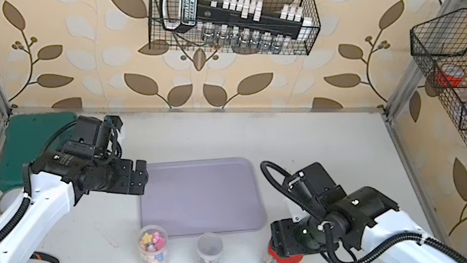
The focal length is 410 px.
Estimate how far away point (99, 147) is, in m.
0.672
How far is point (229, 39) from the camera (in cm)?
91.0
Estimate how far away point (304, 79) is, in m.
1.179
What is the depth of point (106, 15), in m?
1.022
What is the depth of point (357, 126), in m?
1.194
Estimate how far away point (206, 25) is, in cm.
89.8
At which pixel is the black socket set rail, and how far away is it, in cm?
(228, 21), 87.3 cm
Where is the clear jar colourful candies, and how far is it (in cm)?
(153, 240), 86.6 cm
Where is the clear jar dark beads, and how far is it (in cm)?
(208, 249), 86.5 cm
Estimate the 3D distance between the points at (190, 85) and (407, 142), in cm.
67.9
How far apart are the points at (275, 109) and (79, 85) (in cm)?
59.8
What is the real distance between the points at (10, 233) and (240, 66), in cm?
83.1
